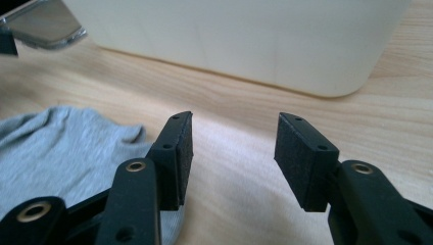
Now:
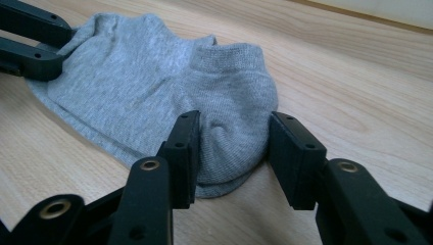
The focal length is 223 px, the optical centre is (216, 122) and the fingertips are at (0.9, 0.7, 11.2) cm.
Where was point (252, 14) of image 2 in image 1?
[176, 90]
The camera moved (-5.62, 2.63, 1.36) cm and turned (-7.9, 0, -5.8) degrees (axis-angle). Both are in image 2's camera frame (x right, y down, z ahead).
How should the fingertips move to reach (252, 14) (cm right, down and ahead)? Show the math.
Same point in image 1: (176, 90)
Lens distortion: small
Without the rotation = (176, 90) rotated by (7.9, 0, 5.8) degrees = (180, 54)
Parallax in x = 180 − 252 = -72 px
Pixels from centre = 180 − 216 = -36 px
Depth = (focal length × move right − pixels from centre × move ahead) ÷ parallax = (223 × (-5.62) − (-36) × 1.36) ÷ (-72) = (-1253.26 − (-48.96)) ÷ (-72) = -1204.3 ÷ (-72) = 16.7 cm
Right of the camera = (x − centre x) × depth ÷ focal length = (252 − 216) × 16.7 ÷ 223 = 2.7 cm
Down from the camera = (y − centre y) × depth ÷ focal length = (14 − 122) × 16.7 ÷ 223 = -8.1 cm
From the fingertips = (right, down, depth) − fingertips = (2.7, -8.1, 16.7) − (0.9, 0.7, 11.2) = (1.8, -8.8, 5.5) cm
Would the fingertips close on that exact spot? no
